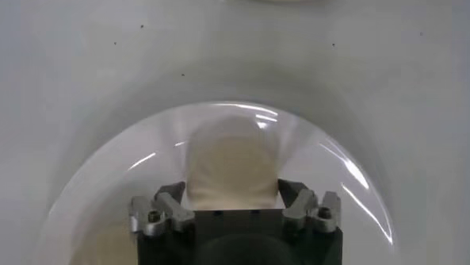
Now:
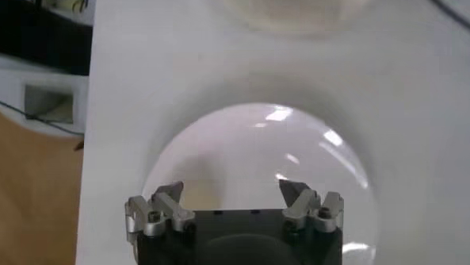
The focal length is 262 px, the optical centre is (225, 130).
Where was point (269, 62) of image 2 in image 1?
[241, 37]
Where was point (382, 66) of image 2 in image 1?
[399, 45]
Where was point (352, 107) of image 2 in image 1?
[359, 102]
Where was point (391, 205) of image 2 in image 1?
[414, 239]
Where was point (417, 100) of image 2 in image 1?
[445, 92]
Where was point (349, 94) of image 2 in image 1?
[355, 84]
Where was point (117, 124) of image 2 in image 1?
[7, 131]
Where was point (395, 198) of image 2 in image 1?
[419, 230]
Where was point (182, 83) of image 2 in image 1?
[111, 67]
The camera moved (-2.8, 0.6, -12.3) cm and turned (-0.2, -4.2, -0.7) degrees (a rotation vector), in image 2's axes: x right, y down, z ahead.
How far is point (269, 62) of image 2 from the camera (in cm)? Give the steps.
Match in image 1: (241, 37)
Lens distortion: small
With the camera's turn undone = (241, 37) rotated by (0.2, 4.2, 0.7) degrees = (262, 36)
Shift in y = 36 − 62 = -26 px
Pixels from centre = 36 − 130 = -94 px
Depth = (focal length × move down − pixels from centre × move ahead) / shift = (262 × 0.6 − (-94) × (-12.3)) / (-26) = (157.2 − 1156.2) / (-26) = -999 / (-26) = 38.4 cm
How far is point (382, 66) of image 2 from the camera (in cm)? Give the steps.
Match in image 1: (399, 45)
Lens distortion: small
With the camera's turn undone = (399, 45) rotated by (0.2, 4.2, 0.7) degrees = (429, 42)
Shift in x = 429 − 382 = 47 px
Pixels from centre = 429 − 225 = 204 px
Depth = (focal length × move right − pixels from centre × move ahead) / shift = (262 × (-2.8) − 204 × (-12.3)) / 47 = (-733.6 − (-2509.2)) / 47 = 1775.6 / 47 = 37.8 cm
